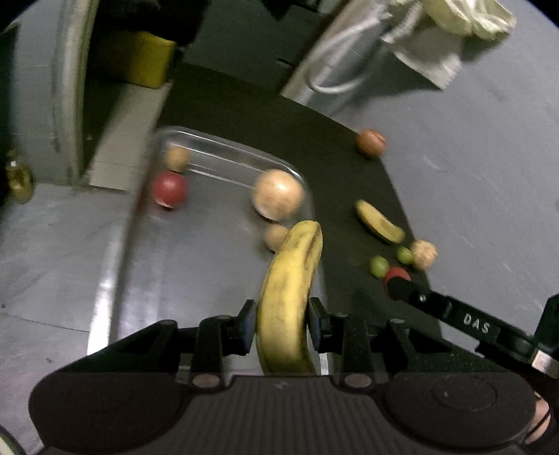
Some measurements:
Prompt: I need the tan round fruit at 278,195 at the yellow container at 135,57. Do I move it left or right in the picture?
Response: Left

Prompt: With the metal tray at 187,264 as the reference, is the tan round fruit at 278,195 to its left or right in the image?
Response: Right

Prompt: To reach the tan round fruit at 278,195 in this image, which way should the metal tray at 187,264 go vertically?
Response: Up

